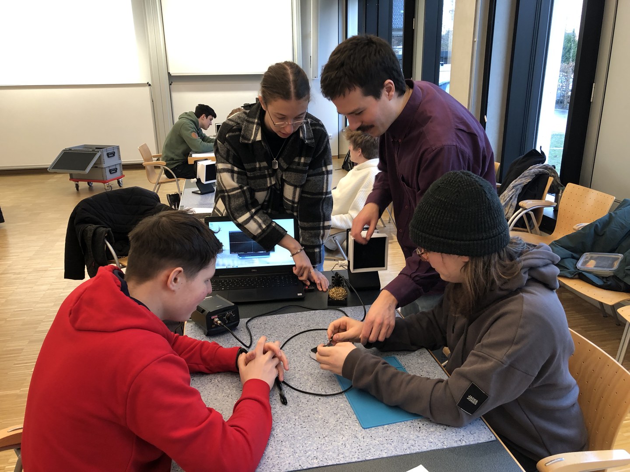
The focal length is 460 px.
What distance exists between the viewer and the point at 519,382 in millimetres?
933

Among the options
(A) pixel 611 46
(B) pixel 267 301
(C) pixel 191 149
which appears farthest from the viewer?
(C) pixel 191 149

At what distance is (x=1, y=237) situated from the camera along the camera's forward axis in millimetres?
4691

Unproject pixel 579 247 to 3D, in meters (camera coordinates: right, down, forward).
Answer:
(1.55, 0.07, 2.68)

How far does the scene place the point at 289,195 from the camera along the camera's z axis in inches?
70.1

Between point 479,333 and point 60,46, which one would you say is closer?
point 479,333

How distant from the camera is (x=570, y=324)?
2.78 m

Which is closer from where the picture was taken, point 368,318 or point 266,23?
point 368,318

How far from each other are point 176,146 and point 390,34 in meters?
3.52

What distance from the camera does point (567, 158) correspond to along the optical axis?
3.17 m

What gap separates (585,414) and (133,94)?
319 inches

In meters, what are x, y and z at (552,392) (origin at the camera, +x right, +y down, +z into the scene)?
(0.53, 0.35, 1.02)

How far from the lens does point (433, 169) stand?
1.23 m

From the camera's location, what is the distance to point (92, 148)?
265 inches

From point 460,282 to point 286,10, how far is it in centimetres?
798

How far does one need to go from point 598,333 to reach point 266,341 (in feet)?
7.52

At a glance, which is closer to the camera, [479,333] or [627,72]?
[479,333]

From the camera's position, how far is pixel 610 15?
2.81m

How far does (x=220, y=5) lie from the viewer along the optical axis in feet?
25.3

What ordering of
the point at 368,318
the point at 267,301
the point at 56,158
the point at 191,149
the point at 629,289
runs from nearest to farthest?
the point at 368,318
the point at 267,301
the point at 629,289
the point at 191,149
the point at 56,158

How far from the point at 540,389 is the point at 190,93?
8.04 metres

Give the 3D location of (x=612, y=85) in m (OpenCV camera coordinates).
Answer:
(1.86, -0.94, 2.84)

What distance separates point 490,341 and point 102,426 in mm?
773
